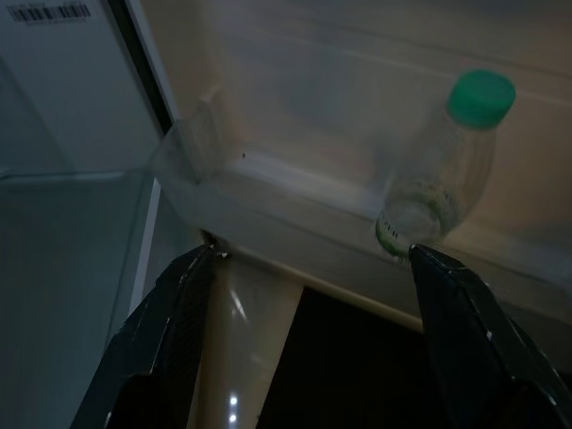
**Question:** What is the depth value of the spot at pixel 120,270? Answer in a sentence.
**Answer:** Relative to the camera, the spot at pixel 120,270 sits at a depth of 42 cm.

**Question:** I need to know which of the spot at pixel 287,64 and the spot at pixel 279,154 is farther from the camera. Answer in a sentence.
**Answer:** Of the spot at pixel 287,64 and the spot at pixel 279,154, the camera is farther from the spot at pixel 279,154.

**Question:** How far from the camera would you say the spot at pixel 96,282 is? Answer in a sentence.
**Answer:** The z-distance from the camera to the spot at pixel 96,282 is 42 cm.

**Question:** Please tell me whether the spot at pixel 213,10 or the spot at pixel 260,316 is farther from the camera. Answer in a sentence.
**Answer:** From the camera's viewpoint, the farther of the spot at pixel 213,10 and the spot at pixel 260,316 is the spot at pixel 260,316.

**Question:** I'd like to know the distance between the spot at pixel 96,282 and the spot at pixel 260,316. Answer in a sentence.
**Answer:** The straight-line distance between the spot at pixel 96,282 and the spot at pixel 260,316 is 33 cm.

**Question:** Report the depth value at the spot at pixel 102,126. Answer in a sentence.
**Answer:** From the look of it, the spot at pixel 102,126 is 42 cm from the camera.

